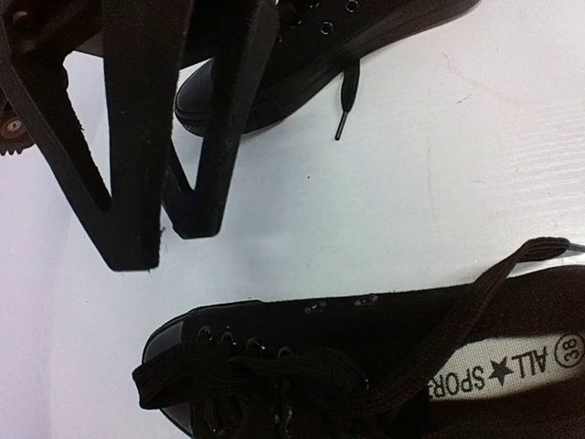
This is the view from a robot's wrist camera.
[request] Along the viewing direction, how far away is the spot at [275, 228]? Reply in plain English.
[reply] Measured from the camera, the spot at [275, 228] is 18.7 cm away.
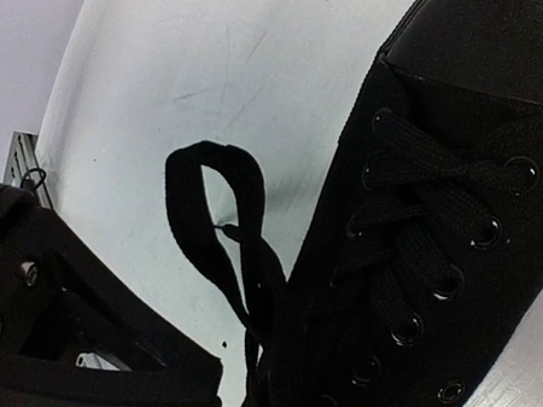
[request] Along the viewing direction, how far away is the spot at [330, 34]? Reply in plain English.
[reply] Measured from the camera, the spot at [330, 34] is 19.0 cm away.
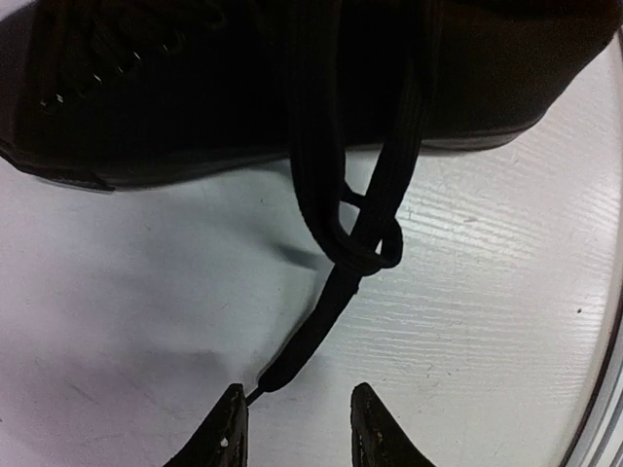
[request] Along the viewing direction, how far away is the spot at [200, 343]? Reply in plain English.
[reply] Measured from the camera, the spot at [200, 343] is 11.9 cm away.
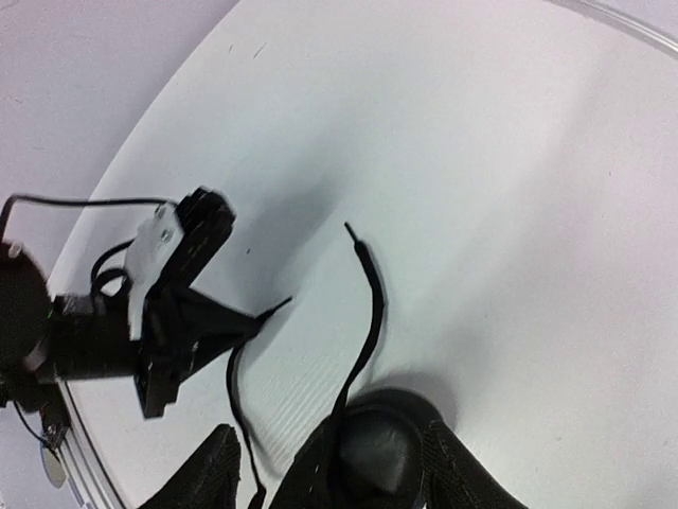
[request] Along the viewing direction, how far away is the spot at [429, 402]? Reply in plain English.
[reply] Measured from the camera, the spot at [429, 402] is 20.5 cm away.
